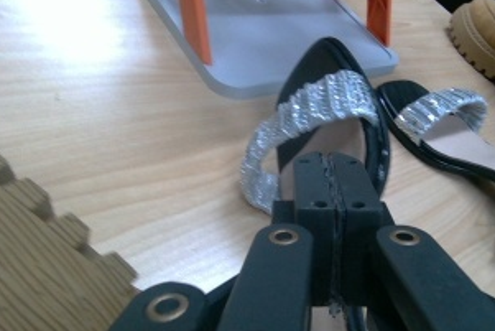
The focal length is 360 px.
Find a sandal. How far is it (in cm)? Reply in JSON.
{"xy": [326, 121], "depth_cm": 17.9}
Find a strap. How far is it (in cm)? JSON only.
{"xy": [336, 99], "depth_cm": 18.0}
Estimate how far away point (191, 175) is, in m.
0.234
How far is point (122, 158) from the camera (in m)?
0.224
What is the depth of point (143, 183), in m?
0.219
